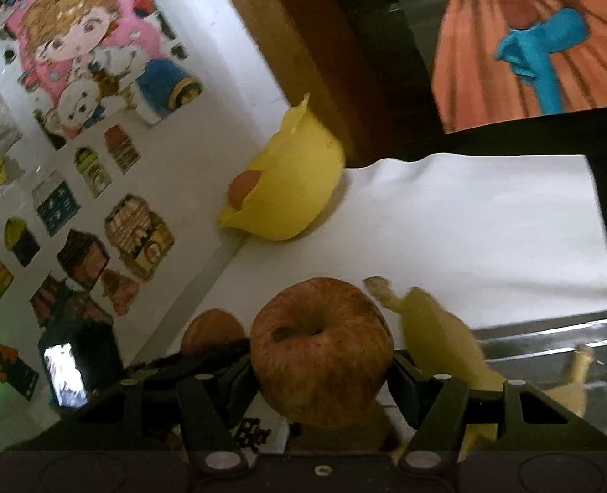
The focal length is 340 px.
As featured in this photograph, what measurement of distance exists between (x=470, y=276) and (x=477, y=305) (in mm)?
36

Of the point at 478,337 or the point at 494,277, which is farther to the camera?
the point at 494,277

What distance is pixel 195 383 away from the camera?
0.290ft

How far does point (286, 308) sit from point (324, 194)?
11.89 inches

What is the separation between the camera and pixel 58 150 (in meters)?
0.32

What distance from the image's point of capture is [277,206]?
0.40 meters

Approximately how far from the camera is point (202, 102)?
49.2 centimetres

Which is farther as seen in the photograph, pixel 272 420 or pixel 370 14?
pixel 370 14

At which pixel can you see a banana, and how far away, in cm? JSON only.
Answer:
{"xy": [438, 335], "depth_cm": 18.2}

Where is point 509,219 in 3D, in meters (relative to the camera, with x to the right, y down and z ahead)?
(0.218, -0.033, 0.316)

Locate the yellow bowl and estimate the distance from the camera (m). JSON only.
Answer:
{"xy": [293, 194], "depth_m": 0.395}

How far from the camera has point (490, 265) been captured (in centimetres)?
28.8

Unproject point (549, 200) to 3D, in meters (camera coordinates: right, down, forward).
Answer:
(0.271, -0.058, 0.305)

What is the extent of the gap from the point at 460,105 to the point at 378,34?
0.23 m

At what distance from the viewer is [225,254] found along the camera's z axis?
0.52 m

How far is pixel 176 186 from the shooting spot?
1.500 feet

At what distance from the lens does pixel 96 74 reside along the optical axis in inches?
13.76

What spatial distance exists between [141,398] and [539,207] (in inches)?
15.26
